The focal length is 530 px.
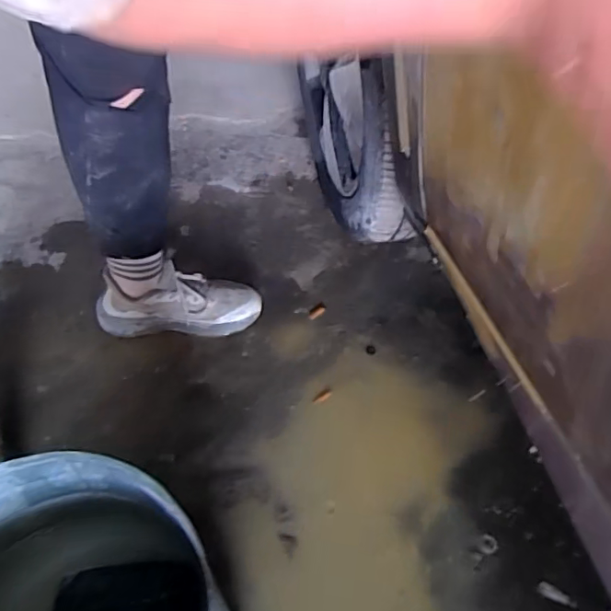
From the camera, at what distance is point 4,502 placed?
463mm

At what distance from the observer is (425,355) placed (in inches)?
37.38

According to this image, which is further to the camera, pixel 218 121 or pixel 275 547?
pixel 218 121

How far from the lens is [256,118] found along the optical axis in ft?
4.852

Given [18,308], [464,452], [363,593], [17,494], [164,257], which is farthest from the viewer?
[18,308]

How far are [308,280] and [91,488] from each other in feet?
2.178

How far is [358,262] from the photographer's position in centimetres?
111.4

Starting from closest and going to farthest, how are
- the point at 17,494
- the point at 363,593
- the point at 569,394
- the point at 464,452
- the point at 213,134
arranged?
the point at 569,394 → the point at 17,494 → the point at 363,593 → the point at 464,452 → the point at 213,134

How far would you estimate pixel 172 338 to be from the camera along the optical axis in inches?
39.03

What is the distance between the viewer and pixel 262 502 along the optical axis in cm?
76.8

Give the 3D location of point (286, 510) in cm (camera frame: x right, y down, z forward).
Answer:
(-2.7, 30.0, 76.3)

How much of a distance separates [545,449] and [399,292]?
614 millimetres

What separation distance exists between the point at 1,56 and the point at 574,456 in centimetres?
165.2

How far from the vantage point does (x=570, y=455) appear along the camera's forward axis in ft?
1.386

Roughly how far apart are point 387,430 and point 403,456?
0.169ft

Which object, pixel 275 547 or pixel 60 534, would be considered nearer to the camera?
pixel 60 534

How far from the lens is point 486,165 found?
423 mm

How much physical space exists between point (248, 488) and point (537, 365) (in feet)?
1.634

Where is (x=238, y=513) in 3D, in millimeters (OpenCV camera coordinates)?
(-96, 301, 754)

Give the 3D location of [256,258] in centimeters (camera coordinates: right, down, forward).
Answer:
(-10.3, -9.8, 111.9)

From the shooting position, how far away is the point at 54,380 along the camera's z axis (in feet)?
3.022

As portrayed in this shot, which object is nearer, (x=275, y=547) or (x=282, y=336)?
(x=275, y=547)

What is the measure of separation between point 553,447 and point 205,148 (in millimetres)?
1199
